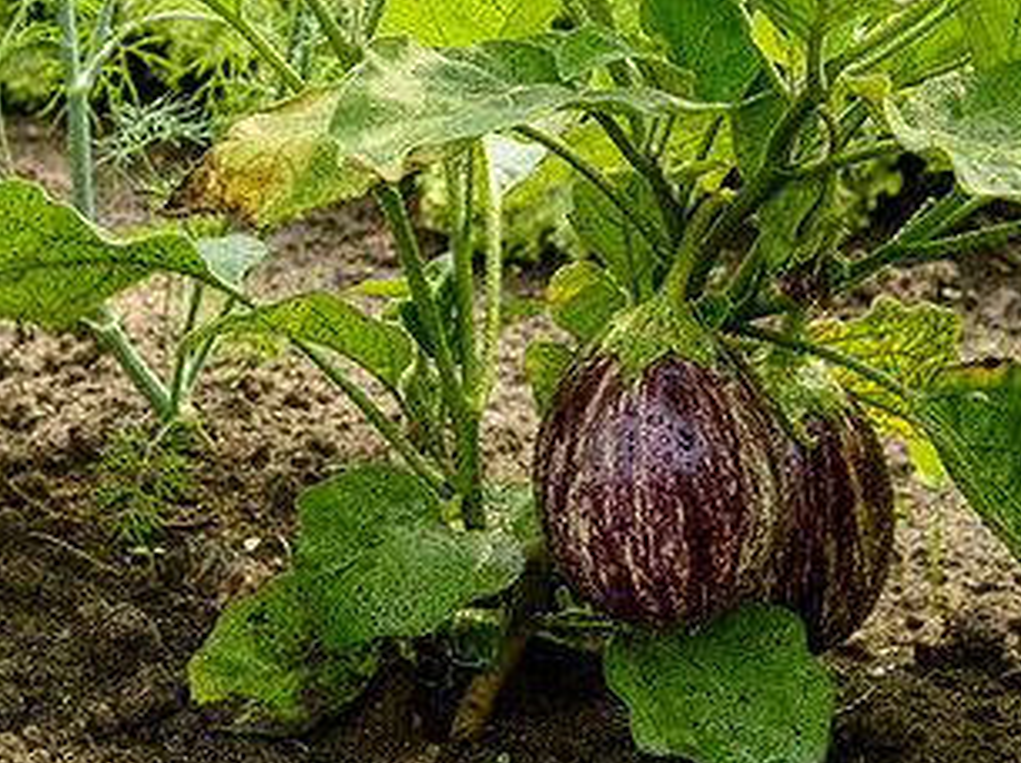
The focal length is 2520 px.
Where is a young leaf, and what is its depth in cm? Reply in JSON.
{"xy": [8, 272], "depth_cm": 104.3}
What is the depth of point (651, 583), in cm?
98.5
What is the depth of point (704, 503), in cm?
97.5
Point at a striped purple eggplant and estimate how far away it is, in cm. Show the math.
Location: (828, 503)
Edge pixels: (811, 359), (841, 640)
Apparent span = √((841 - 811)² + (640 - 359)²) = 283 px
True span ≈ 11.8 cm
Depth = focal length · true span / apparent span = 2520 · 11.8 / 283 = 105.1 cm
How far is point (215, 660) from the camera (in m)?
1.08
